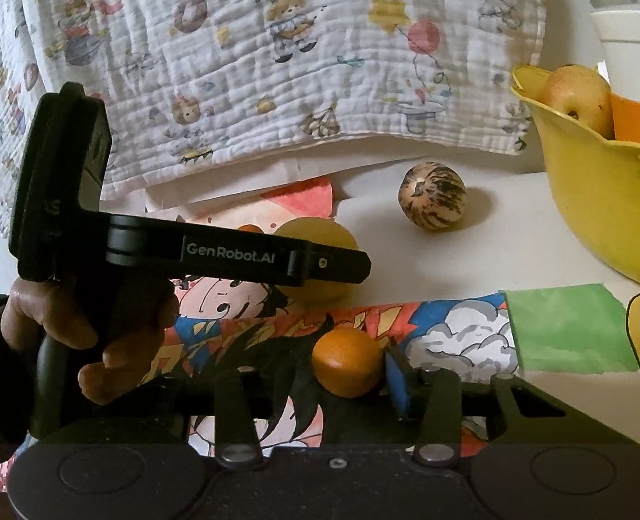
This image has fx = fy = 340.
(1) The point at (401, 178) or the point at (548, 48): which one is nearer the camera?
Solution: The point at (548, 48).
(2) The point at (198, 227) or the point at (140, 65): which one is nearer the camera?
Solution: The point at (198, 227).
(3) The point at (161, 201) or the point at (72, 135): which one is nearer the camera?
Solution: The point at (72, 135).
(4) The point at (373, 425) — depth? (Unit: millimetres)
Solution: 140 mm.
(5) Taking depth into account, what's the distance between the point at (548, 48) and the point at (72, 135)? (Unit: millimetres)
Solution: 311 mm.
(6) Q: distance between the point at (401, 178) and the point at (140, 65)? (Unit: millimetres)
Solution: 272 mm.
